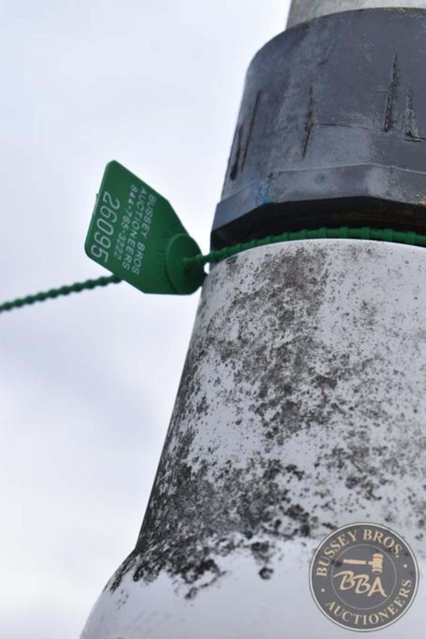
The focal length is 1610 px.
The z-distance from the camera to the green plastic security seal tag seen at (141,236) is 51.5 cm.
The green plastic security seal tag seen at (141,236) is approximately 2.9 cm in width.
